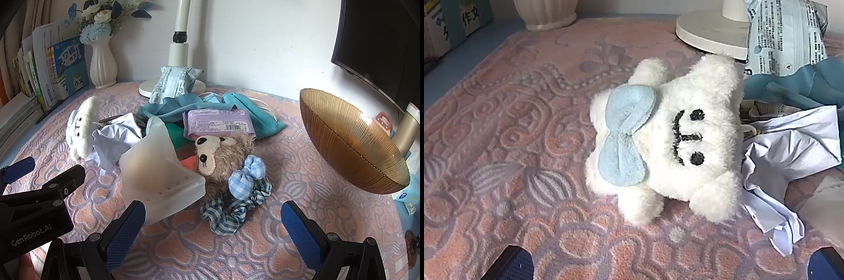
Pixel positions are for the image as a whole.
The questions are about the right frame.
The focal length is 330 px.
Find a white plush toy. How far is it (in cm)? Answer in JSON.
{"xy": [672, 139], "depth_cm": 14.4}
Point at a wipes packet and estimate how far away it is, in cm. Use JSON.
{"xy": [785, 32], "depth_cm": 25.1}
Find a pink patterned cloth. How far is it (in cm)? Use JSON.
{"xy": [565, 279], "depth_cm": 14.2}
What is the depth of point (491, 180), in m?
0.184
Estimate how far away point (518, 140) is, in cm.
21.2
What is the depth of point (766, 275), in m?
0.145
